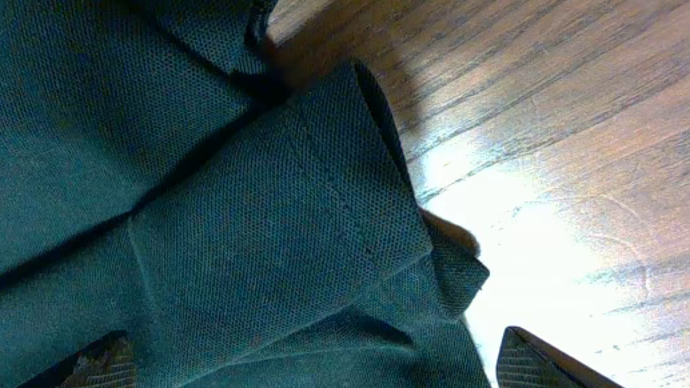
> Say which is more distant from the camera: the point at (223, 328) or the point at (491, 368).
the point at (491, 368)
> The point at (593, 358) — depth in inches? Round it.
7 in
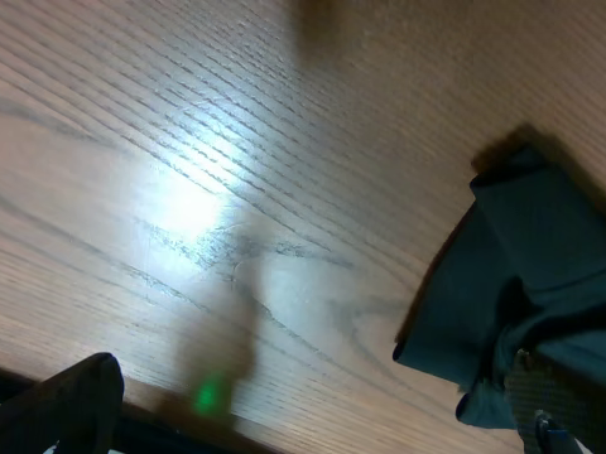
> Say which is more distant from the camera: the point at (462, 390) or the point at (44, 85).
the point at (462, 390)
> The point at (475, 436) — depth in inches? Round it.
13 in
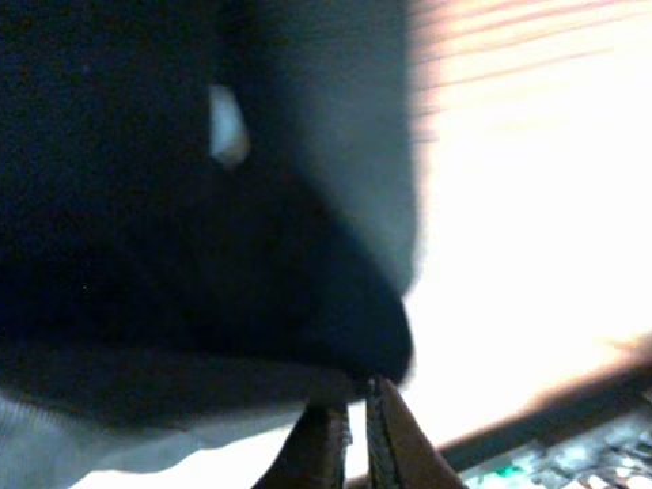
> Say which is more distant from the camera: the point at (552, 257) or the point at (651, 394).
the point at (651, 394)
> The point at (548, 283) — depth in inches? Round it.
8 in
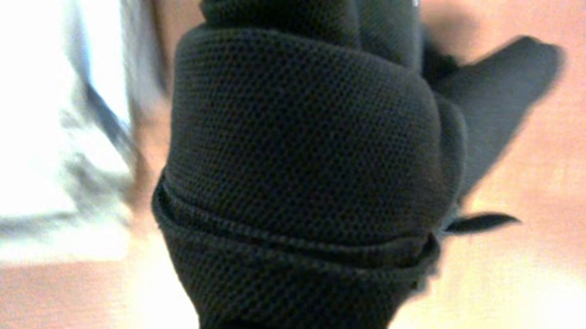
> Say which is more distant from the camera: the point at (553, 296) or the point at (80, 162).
the point at (553, 296)
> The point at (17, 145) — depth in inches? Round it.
5 in
